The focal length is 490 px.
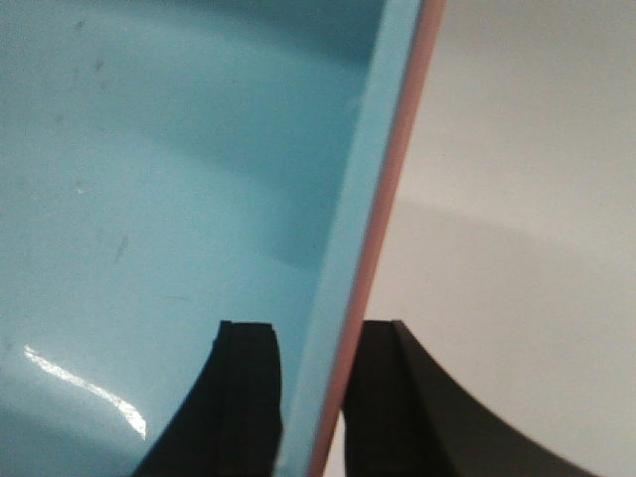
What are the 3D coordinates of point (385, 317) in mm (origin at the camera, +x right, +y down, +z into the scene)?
(41, 58, 298)

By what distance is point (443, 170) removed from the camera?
31.2cm

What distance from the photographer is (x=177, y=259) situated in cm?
19.3

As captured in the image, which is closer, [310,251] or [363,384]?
[363,384]

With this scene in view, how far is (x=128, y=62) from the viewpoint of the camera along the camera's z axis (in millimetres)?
196

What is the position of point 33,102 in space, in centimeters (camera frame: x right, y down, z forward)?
(-11.4, -4.8, 19.9)

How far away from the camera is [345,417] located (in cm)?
8.3

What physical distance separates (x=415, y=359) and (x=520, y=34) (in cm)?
29.4

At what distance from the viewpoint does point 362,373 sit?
91 millimetres

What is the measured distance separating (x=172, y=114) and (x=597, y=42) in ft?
0.87

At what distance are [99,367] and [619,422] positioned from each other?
263mm

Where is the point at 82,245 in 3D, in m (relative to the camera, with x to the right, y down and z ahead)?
(-0.093, 0.009, 0.196)

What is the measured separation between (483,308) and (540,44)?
0.17m

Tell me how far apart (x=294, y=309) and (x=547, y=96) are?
224mm

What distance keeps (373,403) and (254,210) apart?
0.12m

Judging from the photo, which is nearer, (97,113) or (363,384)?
(363,384)

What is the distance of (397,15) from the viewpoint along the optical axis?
0.09 meters

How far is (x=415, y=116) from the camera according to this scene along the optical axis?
0.31 metres

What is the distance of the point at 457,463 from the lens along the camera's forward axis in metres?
0.06

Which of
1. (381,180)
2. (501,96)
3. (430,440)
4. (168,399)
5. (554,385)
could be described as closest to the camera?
(430,440)

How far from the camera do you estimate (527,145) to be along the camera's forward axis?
307 mm

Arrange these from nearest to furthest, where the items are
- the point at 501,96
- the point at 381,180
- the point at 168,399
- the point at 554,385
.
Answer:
the point at 381,180
the point at 168,399
the point at 554,385
the point at 501,96

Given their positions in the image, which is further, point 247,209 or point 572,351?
point 572,351
